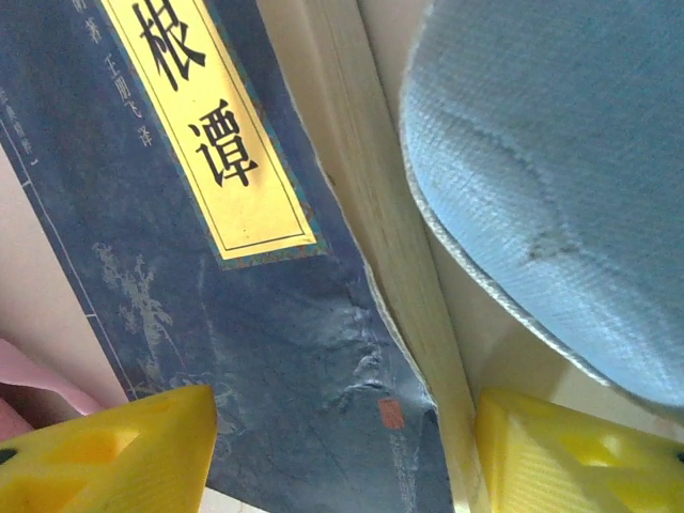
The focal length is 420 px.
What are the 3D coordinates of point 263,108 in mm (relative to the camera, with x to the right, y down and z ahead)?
(-14, -27, 75)

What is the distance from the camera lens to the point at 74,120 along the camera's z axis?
11.0cm

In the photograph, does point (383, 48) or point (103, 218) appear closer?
point (383, 48)

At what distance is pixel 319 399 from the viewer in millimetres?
100

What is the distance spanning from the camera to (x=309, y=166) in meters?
0.075

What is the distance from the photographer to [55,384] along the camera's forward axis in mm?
185

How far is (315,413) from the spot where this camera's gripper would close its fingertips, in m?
0.012

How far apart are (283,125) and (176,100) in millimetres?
27

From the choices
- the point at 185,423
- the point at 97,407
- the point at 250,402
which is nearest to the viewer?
the point at 185,423

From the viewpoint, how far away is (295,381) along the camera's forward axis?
0.103 meters

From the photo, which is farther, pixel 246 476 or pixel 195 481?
pixel 246 476

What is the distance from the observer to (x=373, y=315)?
8.1 cm

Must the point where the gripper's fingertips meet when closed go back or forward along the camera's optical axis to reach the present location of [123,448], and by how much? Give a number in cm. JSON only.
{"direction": "back", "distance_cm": 2.1}

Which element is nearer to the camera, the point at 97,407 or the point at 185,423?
the point at 185,423

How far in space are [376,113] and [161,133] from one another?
4.8cm

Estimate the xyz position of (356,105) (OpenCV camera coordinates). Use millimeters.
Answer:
(3, -27, 74)

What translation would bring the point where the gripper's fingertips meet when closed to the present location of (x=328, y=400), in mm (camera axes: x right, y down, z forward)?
(-4, 0, 5)

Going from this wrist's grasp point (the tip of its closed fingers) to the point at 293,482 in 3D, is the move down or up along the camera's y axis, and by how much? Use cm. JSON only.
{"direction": "down", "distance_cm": 3.0}

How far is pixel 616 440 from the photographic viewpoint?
0.069 m

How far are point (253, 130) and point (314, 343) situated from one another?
0.156ft

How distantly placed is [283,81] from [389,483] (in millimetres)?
90

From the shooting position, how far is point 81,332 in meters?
0.170

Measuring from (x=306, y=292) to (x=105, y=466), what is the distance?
0.046m

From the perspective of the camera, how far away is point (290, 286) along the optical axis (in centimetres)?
9.2

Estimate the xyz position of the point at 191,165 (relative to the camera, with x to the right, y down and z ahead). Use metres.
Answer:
(-0.032, -0.020, 0.091)

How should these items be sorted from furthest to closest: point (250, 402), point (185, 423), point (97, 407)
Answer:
point (97, 407) > point (250, 402) > point (185, 423)
